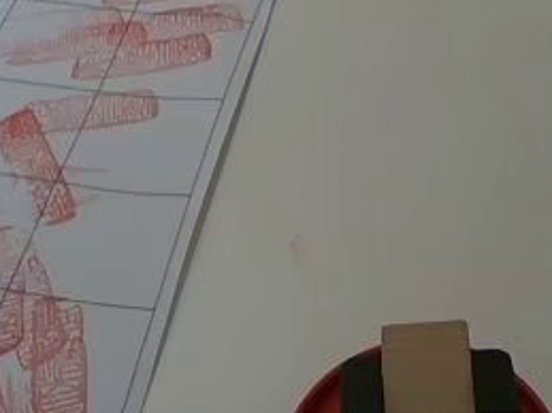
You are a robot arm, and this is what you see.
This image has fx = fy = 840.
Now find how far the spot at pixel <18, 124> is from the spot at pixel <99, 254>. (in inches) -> 2.0
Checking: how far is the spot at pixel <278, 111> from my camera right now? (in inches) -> 9.5
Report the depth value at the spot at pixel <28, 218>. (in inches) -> 9.2
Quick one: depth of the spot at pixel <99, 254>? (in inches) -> 8.8
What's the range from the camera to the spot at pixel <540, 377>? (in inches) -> 7.6
